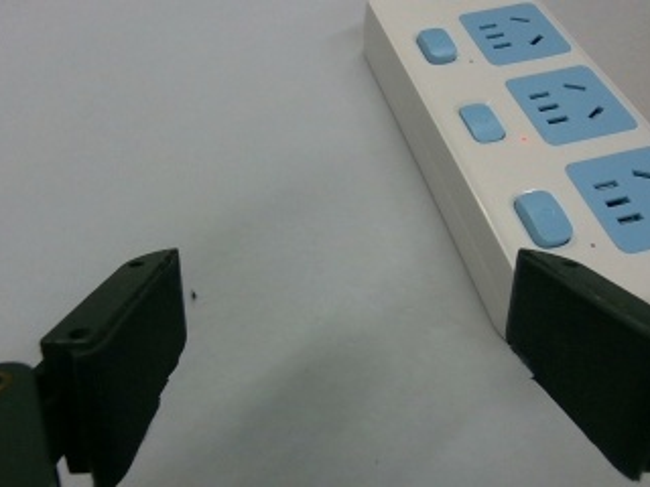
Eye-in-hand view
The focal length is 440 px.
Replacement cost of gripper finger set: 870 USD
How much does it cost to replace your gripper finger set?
870 USD

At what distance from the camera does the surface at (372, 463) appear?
~127mm

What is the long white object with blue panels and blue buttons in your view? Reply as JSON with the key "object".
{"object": "power strip"}

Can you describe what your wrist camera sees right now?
I see a pale, mostly bare surface with a white power strip with blue sockets and blue switches at the upper right. Two dark gripper fingers reach in from the lower left and lower right. A small dark speck lies on the surface near the left finger.

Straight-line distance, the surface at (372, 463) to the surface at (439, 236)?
~82mm

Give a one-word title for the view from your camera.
Electricity

